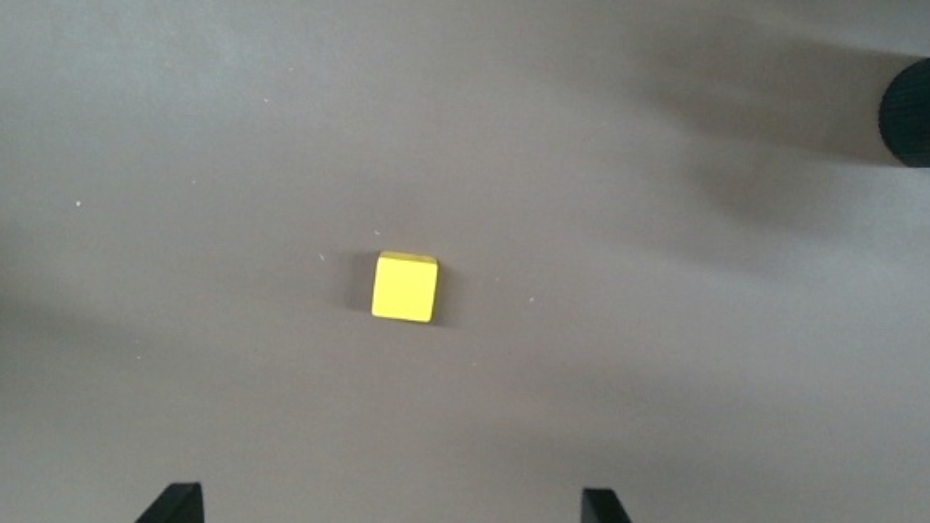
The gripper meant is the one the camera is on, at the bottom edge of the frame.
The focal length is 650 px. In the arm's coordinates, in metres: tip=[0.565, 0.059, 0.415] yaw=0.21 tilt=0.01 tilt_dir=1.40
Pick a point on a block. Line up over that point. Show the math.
Block: at (406, 289)
Where the gripper would land: (422, 293)
Error right in the picture ~ -0.014 m
Error up in the picture ~ 0.003 m
Picture right, in the arm's axes = (cos(yaw), sin(yaw)) = (cos(0.21), sin(0.21)) = (0.978, 0.208)
Picture up, in the arm's axes = (-sin(yaw), cos(yaw)) = (-0.208, 0.978)
Move = error right * picture right + error up * picture up = -0.014 * (0.978, 0.208) + 0.003 * (-0.208, 0.978) = (-0.014, 0.000) m
Target = tip + move = (0.565, 0.059) + (-0.014, 0.000) = (0.551, 0.059) m
Distance to move = sqrt((-0.014)**2 + 0.000**2) = 0.014 m
Lined up before moving (within 0.02 m)? 0.014 < 0.02, so yes
